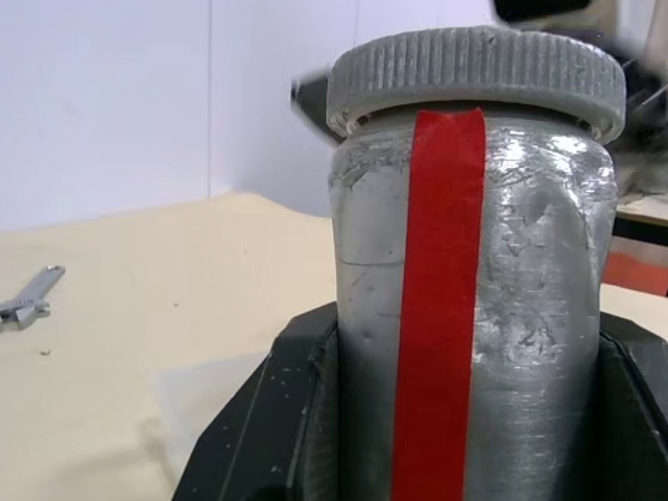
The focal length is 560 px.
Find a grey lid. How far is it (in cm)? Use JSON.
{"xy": [562, 74], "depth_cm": 7.4}
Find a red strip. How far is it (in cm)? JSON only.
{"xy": [449, 140], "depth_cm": 7.1}
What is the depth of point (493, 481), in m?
0.070
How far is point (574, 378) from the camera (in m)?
0.074
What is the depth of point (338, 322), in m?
0.084
